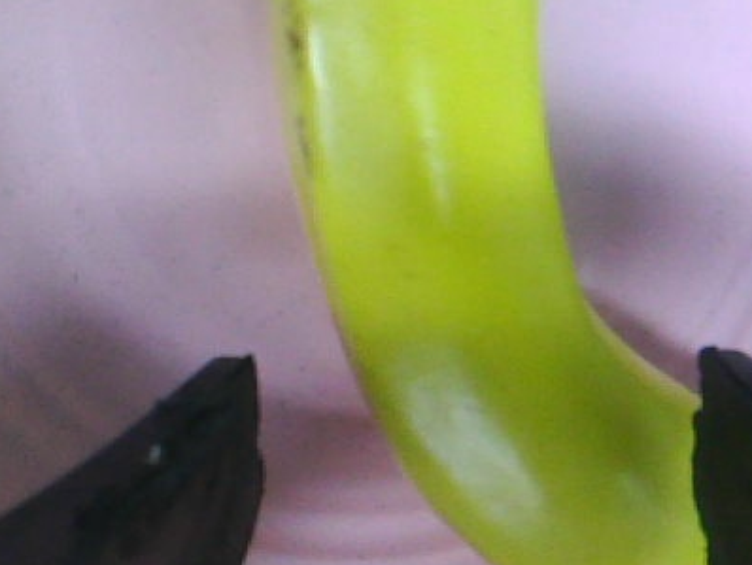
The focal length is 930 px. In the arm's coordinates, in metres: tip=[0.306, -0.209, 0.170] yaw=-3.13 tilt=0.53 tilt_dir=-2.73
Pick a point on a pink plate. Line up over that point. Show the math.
Pink plate: at (89, 233)
Going straight down, the gripper lands at: (452, 445)
Error right in the picture ≈ -0.038 m
Error up in the picture ≈ 0.023 m
Picture right, in the arm's axes = (cos(yaw), sin(yaw)) = (cos(-3.13), sin(-3.13)) = (-1.000, -0.012)
Picture up, in the arm's axes = (-sin(yaw), cos(yaw)) = (0.012, -1.000)
Move = error right * picture right + error up * picture up = -0.038 * (-1.000, -0.012) + 0.023 * (0.012, -1.000) = (0.038, -0.023) m
New position = tip + move = (0.306, -0.209) + (0.038, -0.023) = (0.344, -0.232) m
Length of the move = sqrt(0.038^2 + (-0.023)^2) = 0.044 m
Lined up before moving (within 0.02 m)? 0.044 >= 0.02, so no
